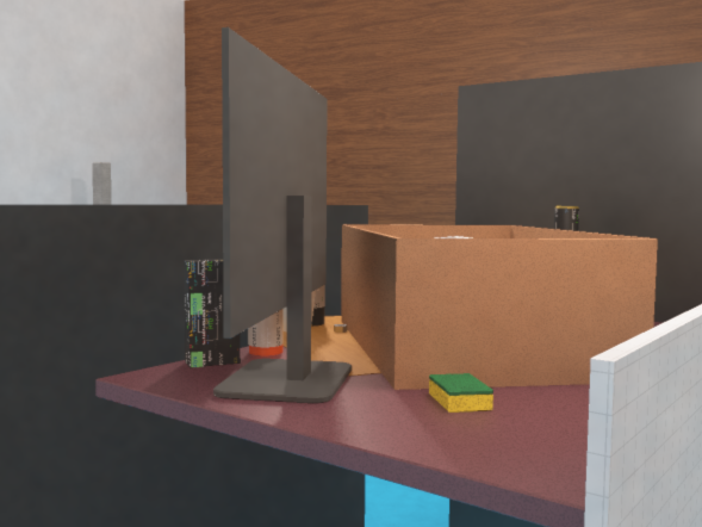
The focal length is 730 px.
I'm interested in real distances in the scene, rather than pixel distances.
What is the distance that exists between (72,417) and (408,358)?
2.499 ft

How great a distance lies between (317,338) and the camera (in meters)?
1.448

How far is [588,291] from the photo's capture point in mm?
1085

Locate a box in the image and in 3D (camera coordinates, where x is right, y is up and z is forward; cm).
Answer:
(206,316), at (-23.7, -8.7, 119.1)

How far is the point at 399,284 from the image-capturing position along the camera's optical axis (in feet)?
3.422

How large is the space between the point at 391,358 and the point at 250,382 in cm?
20.9

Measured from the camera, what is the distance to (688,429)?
2.849 feet

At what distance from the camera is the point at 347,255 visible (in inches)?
60.70

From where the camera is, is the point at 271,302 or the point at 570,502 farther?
the point at 271,302

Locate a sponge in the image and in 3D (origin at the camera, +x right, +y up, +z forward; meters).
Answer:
(461,392), at (0.145, -0.169, 0.946)

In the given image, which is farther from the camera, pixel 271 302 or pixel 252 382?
pixel 252 382

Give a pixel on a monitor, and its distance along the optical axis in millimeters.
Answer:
[273,221], 981 millimeters

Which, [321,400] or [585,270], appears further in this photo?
[585,270]

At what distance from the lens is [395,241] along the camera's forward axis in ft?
3.436

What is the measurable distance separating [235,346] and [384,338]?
26.1cm

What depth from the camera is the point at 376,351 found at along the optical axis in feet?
3.952

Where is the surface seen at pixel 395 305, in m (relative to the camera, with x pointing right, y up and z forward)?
(0.064, -0.061, 1.049)

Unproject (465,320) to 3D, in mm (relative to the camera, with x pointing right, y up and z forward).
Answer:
(167, -83, 1062)

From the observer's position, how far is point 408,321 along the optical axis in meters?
1.050

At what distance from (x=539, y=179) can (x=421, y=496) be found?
4.240 ft
